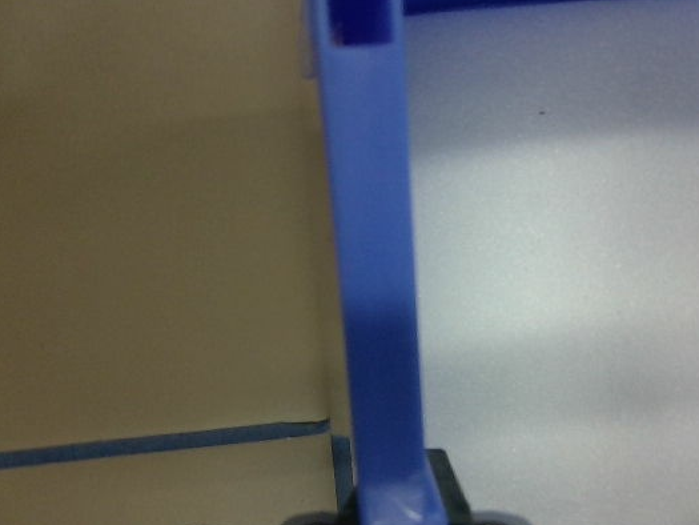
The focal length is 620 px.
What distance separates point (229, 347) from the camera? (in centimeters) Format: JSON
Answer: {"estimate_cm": 31.4}
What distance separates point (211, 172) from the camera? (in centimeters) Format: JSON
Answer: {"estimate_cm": 29.0}
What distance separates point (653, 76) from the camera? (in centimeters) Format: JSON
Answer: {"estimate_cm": 20.9}
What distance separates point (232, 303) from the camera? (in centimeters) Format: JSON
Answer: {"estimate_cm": 30.8}
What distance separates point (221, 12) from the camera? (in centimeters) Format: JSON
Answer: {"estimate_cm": 27.1}
